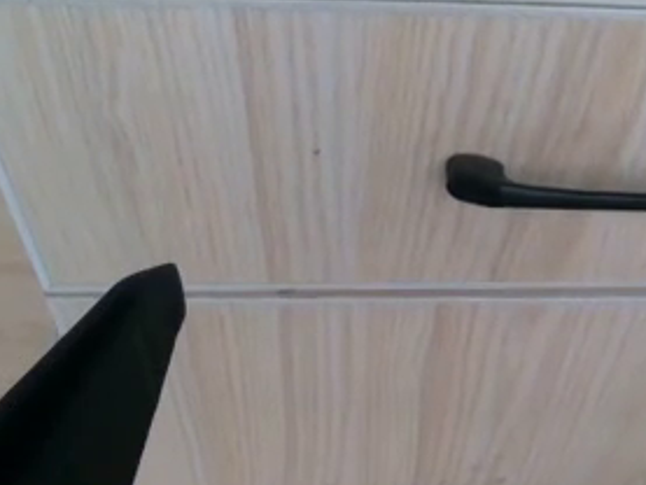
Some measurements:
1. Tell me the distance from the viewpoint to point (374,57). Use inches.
10.2
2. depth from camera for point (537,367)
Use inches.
14.6
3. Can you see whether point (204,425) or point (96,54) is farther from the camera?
point (204,425)
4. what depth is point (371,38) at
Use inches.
10.0
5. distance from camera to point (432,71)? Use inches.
10.4
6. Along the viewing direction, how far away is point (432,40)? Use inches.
10.0
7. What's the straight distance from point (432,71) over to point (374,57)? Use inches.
0.8
